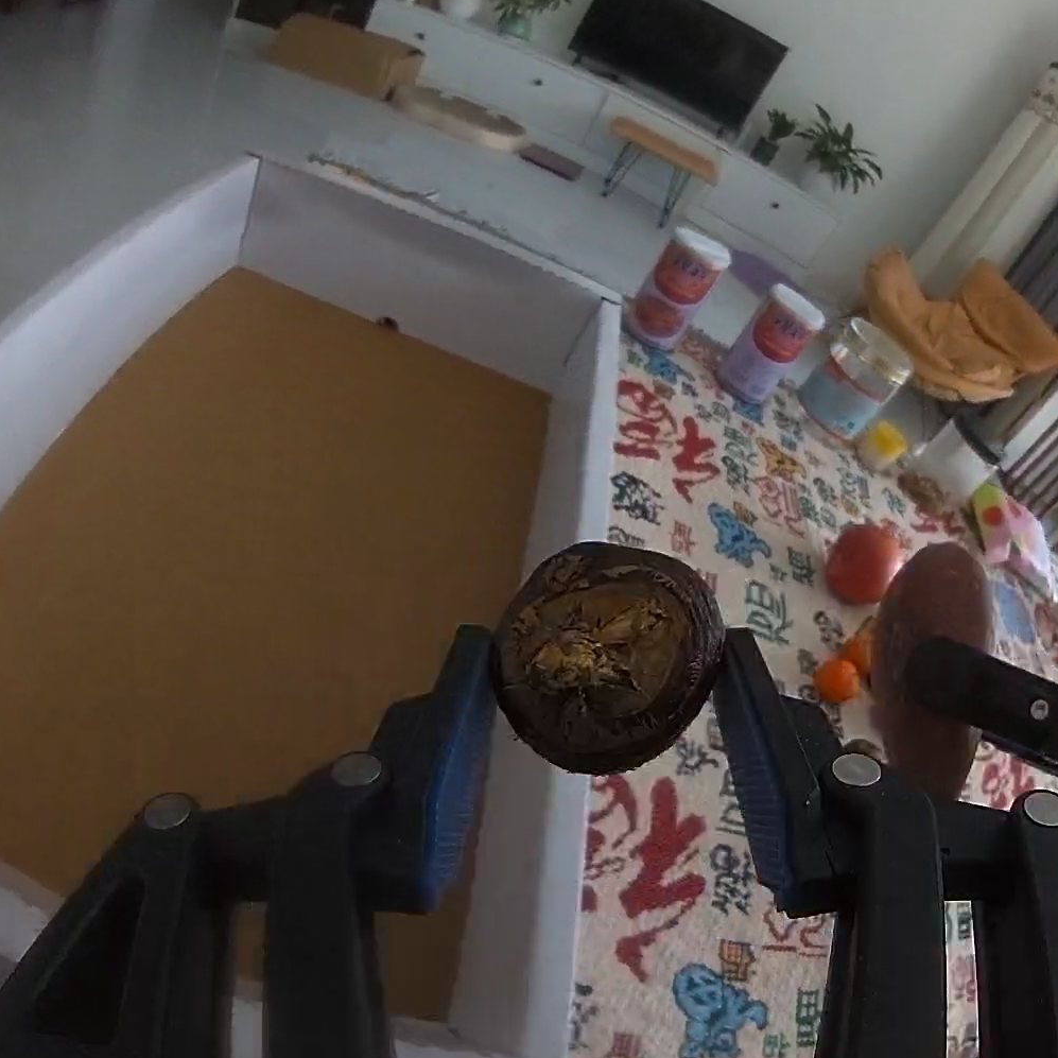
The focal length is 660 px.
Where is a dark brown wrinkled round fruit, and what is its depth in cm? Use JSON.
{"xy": [606, 658], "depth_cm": 9.9}
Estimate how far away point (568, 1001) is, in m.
0.155
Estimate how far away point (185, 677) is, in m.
0.250
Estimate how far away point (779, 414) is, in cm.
71.0
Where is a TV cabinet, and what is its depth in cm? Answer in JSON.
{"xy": [611, 79], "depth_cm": 263.6}
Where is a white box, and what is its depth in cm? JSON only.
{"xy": [589, 413], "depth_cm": 37.3}
